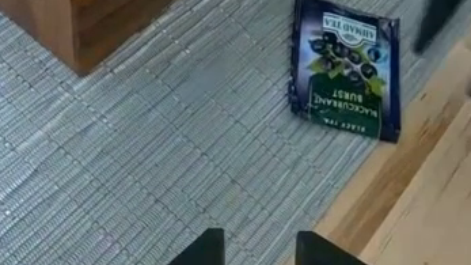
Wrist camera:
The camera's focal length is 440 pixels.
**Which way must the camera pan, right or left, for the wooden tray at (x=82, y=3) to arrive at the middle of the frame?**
Left

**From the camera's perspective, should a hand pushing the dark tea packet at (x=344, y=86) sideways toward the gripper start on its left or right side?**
Right

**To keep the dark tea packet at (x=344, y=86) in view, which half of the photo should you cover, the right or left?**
Left

